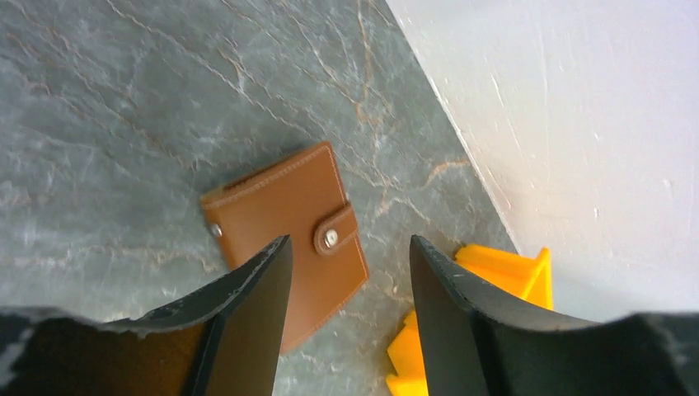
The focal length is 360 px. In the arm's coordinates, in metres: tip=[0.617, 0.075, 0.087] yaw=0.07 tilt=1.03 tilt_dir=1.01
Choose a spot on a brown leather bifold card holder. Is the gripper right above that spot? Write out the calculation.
Brown leather bifold card holder: at (287, 200)
Going straight down, the gripper lands at: (277, 225)
Offset right in the picture ≈ 0.006 m
Offset up in the picture ≈ 0.014 m
Picture right, in the arm's axes = (cos(yaw), sin(yaw)) = (cos(0.07), sin(0.07)) = (0.998, 0.070)
Picture up, in the arm's axes = (-sin(yaw), cos(yaw)) = (-0.070, 0.998)
Move = offset right · picture right + offset up · picture up = 0.006 · (0.998, 0.070) + 0.014 · (-0.070, 0.998) = (0.005, 0.014) m
Goal = tip + move = (0.617, 0.075) + (0.005, 0.014) = (0.622, 0.089) m
Distance to move = √(0.005² + 0.014²) = 0.015 m
Lined up (within 0.02 m)? 0.015 < 0.02, so yes
